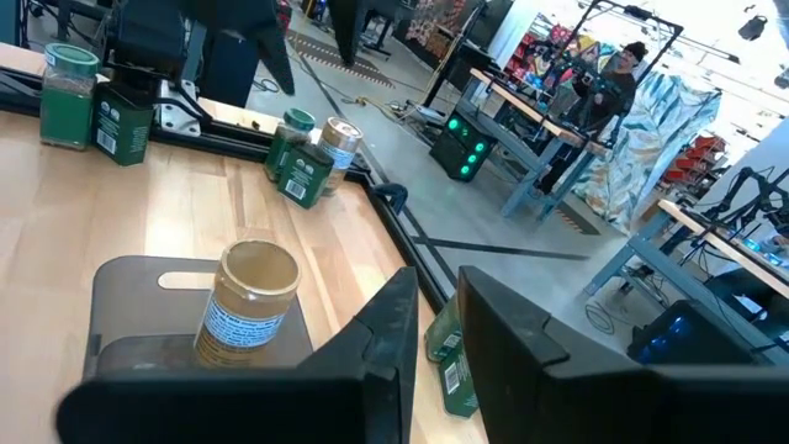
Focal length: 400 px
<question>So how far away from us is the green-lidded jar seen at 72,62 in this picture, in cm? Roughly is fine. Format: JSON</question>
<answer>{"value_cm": 41}</answer>
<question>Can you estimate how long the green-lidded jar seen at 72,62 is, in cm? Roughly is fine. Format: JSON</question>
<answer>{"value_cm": 11}</answer>
